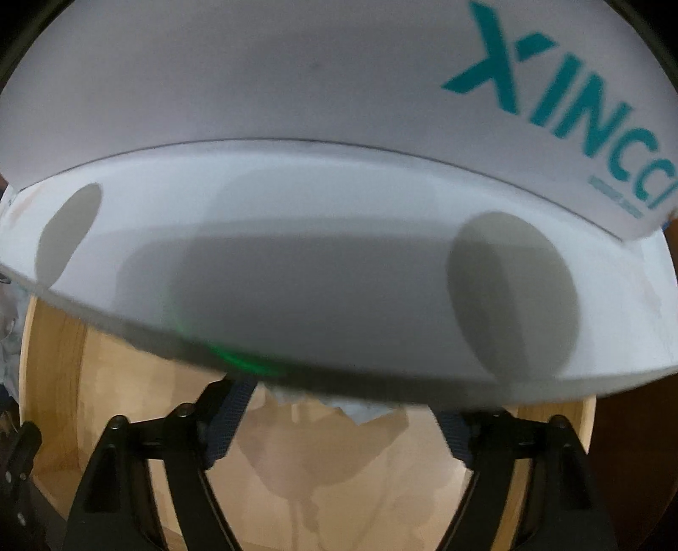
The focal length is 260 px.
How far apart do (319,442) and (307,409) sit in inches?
0.87

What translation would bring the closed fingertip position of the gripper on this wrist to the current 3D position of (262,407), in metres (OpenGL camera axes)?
(-0.046, -0.036, -0.013)

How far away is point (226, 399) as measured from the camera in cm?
7.0

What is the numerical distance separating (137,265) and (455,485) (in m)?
0.20

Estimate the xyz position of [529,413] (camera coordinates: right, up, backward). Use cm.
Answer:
(13.1, -8.6, -12.8)

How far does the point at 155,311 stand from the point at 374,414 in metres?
0.14

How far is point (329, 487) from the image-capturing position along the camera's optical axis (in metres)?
0.13

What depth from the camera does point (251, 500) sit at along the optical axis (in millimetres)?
121

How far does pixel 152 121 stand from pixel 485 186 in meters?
0.07

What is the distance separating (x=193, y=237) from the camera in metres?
0.04

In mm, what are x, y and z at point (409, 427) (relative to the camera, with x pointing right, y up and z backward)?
(44, -86, -141)

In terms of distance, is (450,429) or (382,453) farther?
(382,453)

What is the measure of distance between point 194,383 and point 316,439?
8.5cm

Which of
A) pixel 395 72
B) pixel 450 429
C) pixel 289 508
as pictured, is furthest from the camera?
pixel 289 508

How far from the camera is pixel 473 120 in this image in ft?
0.10

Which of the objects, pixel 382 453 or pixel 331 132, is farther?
pixel 382 453

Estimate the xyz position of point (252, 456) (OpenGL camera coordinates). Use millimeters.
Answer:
(-53, -104, -132)

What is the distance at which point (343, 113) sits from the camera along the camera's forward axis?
3.5 centimetres

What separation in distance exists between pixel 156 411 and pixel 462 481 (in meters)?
0.22

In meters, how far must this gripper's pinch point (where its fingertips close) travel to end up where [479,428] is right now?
0.08

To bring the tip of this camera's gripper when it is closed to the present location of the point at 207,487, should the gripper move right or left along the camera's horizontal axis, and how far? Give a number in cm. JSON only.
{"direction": "left", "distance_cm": 2.9}

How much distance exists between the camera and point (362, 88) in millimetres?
31

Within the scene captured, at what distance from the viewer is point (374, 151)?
0.04m

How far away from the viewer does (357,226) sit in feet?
0.12

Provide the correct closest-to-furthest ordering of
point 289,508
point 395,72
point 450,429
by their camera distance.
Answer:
point 395,72
point 450,429
point 289,508

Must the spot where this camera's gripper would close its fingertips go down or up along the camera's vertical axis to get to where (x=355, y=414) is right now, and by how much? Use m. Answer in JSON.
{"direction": "down", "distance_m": 0.034}
